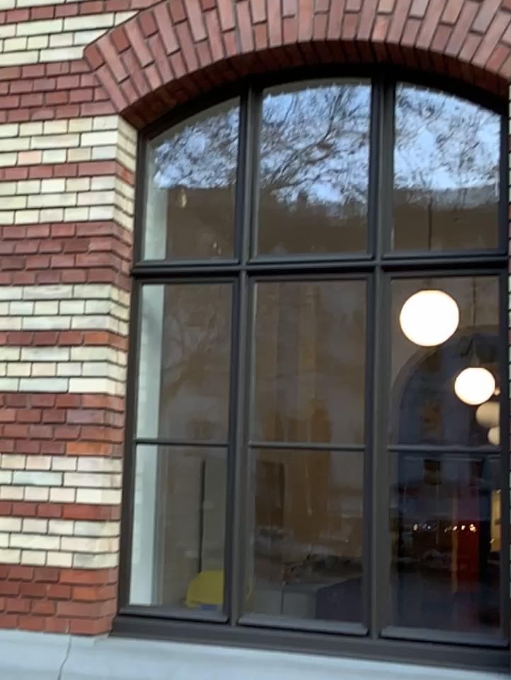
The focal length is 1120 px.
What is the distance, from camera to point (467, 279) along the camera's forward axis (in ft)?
15.8

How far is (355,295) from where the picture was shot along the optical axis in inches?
197

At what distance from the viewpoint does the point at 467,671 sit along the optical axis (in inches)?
172

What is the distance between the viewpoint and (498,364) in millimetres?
4632

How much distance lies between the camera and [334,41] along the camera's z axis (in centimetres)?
489

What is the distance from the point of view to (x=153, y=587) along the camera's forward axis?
4973 millimetres
